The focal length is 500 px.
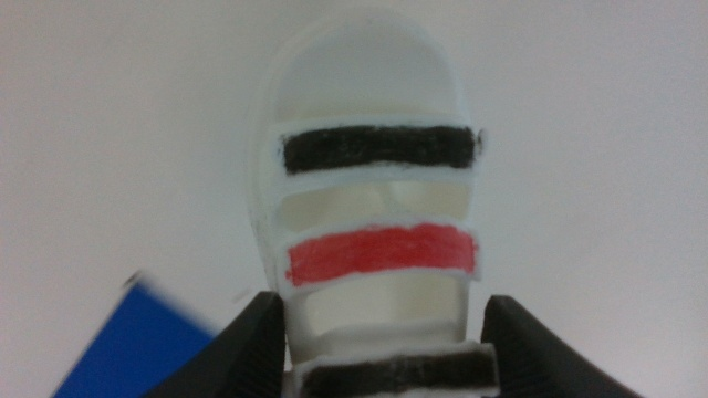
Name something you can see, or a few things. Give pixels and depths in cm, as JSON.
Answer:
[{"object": "shoe", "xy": [376, 199], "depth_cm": 10.5}]

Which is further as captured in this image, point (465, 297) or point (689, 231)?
point (689, 231)

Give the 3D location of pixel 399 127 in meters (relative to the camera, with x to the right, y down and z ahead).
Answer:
(0.010, -0.015, 0.106)

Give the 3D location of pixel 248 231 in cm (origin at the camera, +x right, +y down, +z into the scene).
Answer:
(-5.0, 1.6, 23.8)

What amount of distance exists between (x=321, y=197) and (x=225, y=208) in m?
0.142

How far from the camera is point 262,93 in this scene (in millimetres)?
221

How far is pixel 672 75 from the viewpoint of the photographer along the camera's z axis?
207mm

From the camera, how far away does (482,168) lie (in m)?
0.223

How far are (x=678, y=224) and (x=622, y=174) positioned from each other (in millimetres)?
36

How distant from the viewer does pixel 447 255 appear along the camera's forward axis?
0.107 meters

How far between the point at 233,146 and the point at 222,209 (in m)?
0.031

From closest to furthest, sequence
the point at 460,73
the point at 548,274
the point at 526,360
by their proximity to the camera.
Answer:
the point at 526,360 < the point at 460,73 < the point at 548,274

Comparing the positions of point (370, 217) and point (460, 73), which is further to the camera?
point (460, 73)

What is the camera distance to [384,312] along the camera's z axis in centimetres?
10.2

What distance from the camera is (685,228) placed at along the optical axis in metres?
0.223

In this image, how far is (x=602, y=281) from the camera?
0.764 feet

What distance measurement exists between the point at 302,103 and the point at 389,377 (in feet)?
0.199

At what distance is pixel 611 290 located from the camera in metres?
0.234
